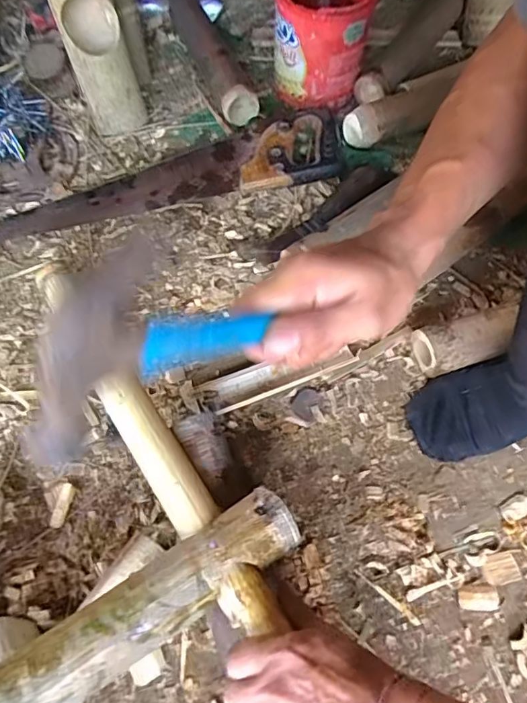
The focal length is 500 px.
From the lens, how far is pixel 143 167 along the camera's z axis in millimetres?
711

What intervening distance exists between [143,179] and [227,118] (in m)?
0.152

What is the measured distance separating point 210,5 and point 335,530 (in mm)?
871

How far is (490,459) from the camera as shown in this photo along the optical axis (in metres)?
0.527

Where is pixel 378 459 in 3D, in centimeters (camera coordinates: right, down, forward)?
(12.4, 11.5, 52.9)

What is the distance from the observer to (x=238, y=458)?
0.529 m

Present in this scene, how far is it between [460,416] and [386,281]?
0.302 m

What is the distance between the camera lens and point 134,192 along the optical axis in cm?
66.8

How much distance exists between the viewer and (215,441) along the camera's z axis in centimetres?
47.1

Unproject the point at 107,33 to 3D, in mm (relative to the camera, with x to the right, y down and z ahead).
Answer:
(-205, -419, 668)

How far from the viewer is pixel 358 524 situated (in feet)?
1.627

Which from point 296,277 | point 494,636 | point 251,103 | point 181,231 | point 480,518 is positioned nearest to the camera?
point 296,277

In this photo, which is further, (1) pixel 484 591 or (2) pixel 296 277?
(1) pixel 484 591

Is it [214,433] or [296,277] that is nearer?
[296,277]

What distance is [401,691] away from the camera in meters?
0.305

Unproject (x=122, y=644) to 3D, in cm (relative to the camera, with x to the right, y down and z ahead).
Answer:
(-10.0, 20.7, 35.1)

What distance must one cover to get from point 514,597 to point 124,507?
387 mm

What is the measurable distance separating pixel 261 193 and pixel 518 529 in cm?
51.3

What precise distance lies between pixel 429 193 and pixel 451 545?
0.347m

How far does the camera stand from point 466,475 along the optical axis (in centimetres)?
51.9

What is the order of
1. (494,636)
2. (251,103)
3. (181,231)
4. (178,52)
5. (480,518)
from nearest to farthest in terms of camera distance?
(494,636) < (480,518) < (181,231) < (251,103) < (178,52)

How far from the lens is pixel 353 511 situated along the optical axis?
1.647ft

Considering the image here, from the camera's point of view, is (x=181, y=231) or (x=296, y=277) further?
(x=181, y=231)
